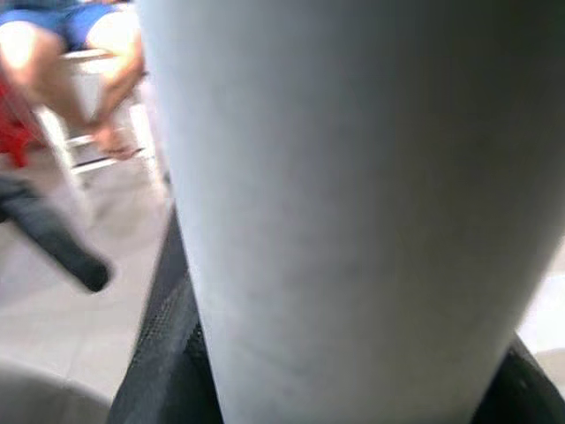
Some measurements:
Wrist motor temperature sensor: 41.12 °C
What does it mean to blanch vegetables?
Boil them briefly, then cool in ice water.
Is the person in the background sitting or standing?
The person in the background is sitting.
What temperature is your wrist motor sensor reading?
The wrist motor sensor reads 41.12 °C.
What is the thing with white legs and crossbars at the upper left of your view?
It is a white seat, like a stool or chair, with someone on it.
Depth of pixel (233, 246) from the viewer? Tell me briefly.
The camera is separated from pixel (233, 246) by 2.0 inches.
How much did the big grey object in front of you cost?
I can't tell what it cost from the photo.
